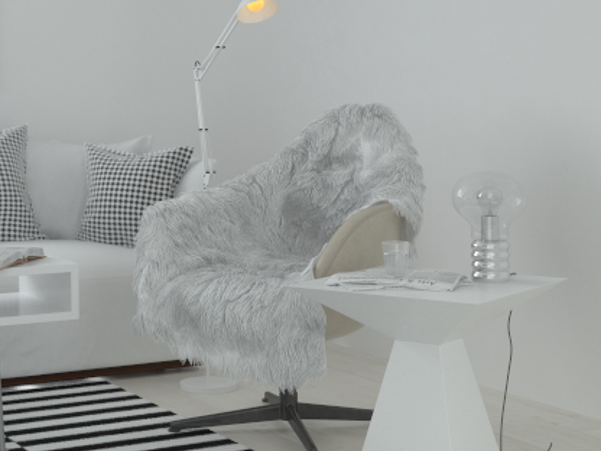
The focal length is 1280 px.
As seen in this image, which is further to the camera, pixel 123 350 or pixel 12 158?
pixel 12 158

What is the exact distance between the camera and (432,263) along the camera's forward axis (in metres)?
4.71

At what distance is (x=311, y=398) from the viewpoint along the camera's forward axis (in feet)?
14.1

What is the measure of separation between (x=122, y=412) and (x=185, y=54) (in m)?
2.18

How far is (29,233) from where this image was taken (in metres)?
4.81

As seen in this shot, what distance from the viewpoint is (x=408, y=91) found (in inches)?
188

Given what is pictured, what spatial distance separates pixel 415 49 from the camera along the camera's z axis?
472 centimetres

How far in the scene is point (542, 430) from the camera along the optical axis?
155 inches

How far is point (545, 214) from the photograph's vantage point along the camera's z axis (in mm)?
4202

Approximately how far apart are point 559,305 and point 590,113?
0.62 metres

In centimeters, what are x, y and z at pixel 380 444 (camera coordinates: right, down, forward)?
(19, 53, 324)

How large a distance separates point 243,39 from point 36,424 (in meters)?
2.43

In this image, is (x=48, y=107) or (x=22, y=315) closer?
(x=22, y=315)

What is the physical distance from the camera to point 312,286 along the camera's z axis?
3168 mm

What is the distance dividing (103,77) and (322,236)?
6.22 ft

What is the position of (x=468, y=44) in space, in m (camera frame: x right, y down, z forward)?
(0.58, -0.63, 4.46)

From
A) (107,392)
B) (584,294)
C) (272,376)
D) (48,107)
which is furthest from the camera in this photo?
(48,107)

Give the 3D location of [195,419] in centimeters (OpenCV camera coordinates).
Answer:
(-31, 57, 385)

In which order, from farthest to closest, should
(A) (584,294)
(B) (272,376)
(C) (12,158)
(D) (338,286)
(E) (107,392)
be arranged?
(C) (12,158) > (E) (107,392) > (A) (584,294) > (B) (272,376) > (D) (338,286)

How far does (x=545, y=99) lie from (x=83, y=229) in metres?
1.78

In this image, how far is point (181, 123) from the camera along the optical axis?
5.78m

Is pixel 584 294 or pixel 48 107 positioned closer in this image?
pixel 584 294

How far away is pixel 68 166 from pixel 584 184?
2.00 metres
